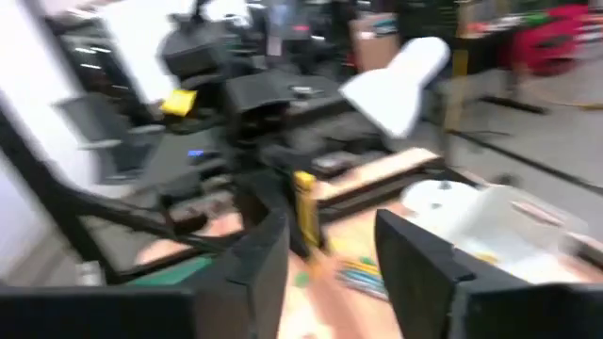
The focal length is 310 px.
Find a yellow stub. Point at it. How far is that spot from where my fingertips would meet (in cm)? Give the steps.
Where the fingertips would meet: at (336, 221), depth: about 10.9 cm
Yellow stub: at (176, 106), depth: about 27.5 cm
Forward = object depth - fingertip depth = 27.5 - 10.9 = 16.6 cm
Right of the fingertips: about -12.9 cm
Down from the fingertips: about -7.5 cm
Straight-line distance = sqrt(forward^2 + right^2 + down^2) = sqrt(16.6^2 + (-12.9)^2 + (-7.5)^2) = 22.3 cm
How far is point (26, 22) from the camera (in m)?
2.692
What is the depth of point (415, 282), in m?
0.076
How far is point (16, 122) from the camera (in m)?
0.456
